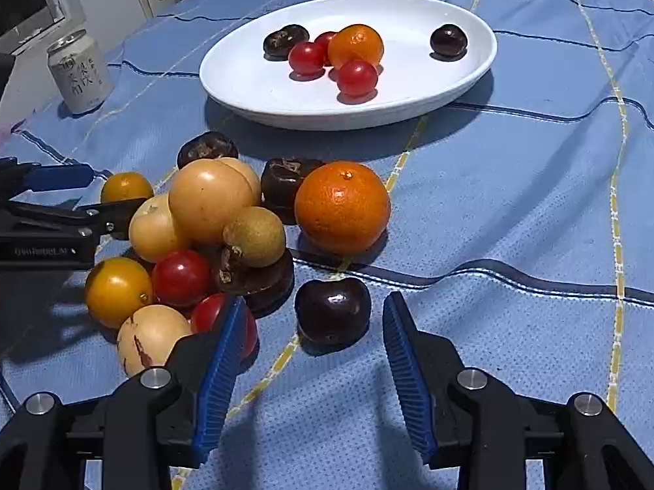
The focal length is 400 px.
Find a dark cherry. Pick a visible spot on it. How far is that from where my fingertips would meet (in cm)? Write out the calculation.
Where the fingertips would meet: at (319, 312), depth ≈ 12.9 cm
Dark cherry: at (333, 311), depth ≈ 16.0 cm
Ahead = object depth - fingertip depth = 16.0 - 12.9 = 3.1 cm
Right of the fingertips ≈ 0.6 cm
Down from the fingertips ≈ 0.8 cm
Straight-line distance = √(ahead² + right² + down²) = √(3.1² + 0.6² + 0.8²) = 3.3 cm
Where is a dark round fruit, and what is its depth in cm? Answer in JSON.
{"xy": [449, 41], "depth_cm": 31.0}
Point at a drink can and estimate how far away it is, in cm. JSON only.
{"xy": [76, 58], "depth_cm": 36.6}
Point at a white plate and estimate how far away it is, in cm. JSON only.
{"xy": [257, 88], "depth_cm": 33.5}
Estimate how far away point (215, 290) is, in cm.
18.9
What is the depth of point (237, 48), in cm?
37.3
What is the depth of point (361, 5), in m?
0.405
